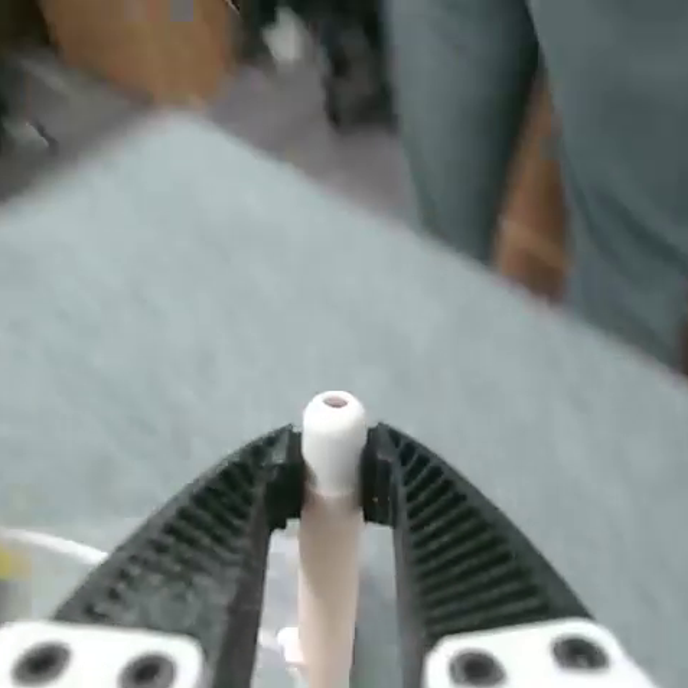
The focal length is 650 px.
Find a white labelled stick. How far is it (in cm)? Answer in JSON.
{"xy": [335, 427], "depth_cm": 12.4}
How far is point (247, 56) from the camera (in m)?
2.057
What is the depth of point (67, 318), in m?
0.513
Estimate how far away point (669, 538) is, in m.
0.396
